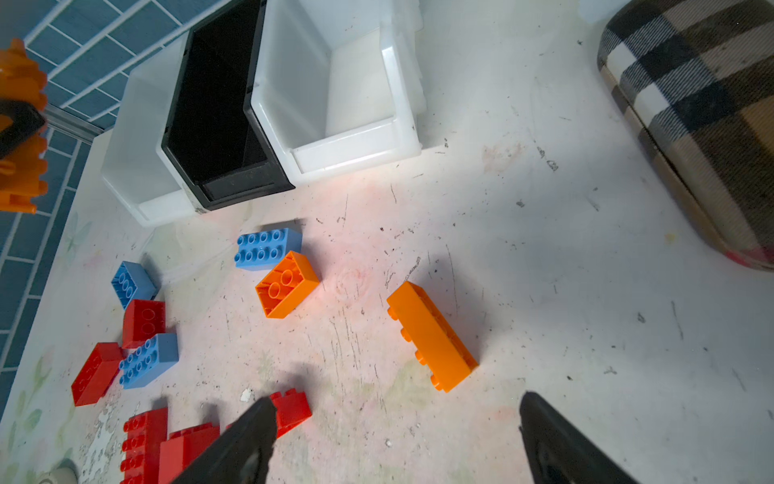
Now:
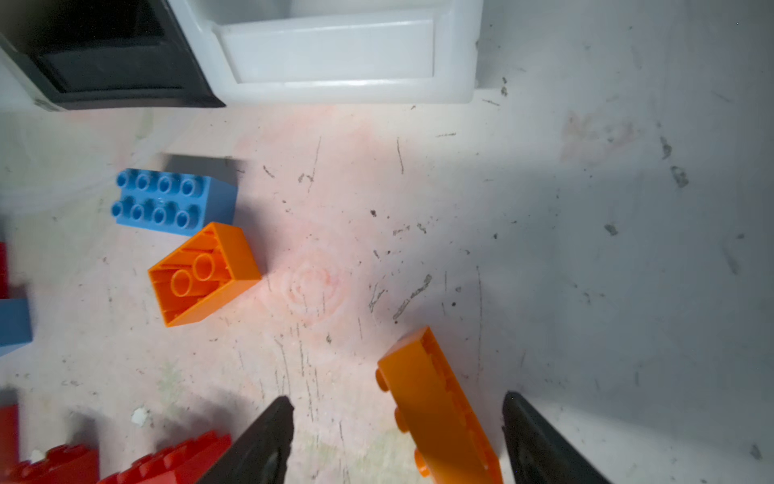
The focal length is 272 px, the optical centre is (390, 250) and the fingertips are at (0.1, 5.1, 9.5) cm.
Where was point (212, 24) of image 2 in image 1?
[290, 149]
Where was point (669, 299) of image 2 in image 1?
[563, 235]
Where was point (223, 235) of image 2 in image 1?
[297, 257]
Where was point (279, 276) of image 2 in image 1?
[329, 280]
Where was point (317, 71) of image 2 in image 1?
[341, 158]
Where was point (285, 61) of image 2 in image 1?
[325, 157]
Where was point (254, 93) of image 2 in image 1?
[310, 176]
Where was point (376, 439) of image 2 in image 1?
[399, 371]
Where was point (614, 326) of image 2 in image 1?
[533, 259]
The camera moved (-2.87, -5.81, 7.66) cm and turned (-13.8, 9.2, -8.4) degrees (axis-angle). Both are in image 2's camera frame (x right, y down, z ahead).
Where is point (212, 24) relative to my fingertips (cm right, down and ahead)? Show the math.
In image 1: (290, 149)
Lens distortion: small
Without the rotation = (290, 149) rotated by (13.8, -9.2, 8.4) degrees = (243, 32)
Shift in x = 243 - 212 = 31 px
Pixels from centre = 243 - 390 = -147 px
Depth = (focal length · move right - pixels from centre · move ahead) / shift = (272 · (-2.87) - (-147) · 7.66) / 31 = (-780.64 - (-1126.02)) / 31 = 345.38 / 31 = 11.1 cm
Right of the camera ≈ -7.3 cm
Down from the camera ≈ -8.6 cm
From the fingertips = (right, down, depth) - fingertips = (-7.3, -8.6, 11.1) - (0.1, 5.1, 9.5) = (-7.4, -13.7, 1.6) cm
If I closed now, would that point be between the fingertips? no
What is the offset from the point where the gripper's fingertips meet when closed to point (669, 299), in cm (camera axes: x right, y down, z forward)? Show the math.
In image 1: (563, 235)
Lens distortion: small
Without the rotation = (563, 235) rotated by (13.8, -9.2, 8.4) degrees = (516, 193)
Shift in x = 516 - 669 = -153 px
Pixels from centre = 516 - 390 = 126 px
Depth = (focal length · move right - pixels from centre · move ahead) / shift = (272 · (-2.87) - 126 · 7.66) / (-153) = (-780.64 - 965.16) / (-153) = -1745.8 / (-153) = 11.4 cm
Right of the camera ≈ 11.7 cm
Down from the camera ≈ 1.9 cm
From the fingertips = (right, down, depth) - fingertips = (11.7, 1.9, 11.4) - (0.1, 5.1, 9.5) = (11.6, -3.2, 1.9) cm
If I closed now, would that point be between the fingertips? no
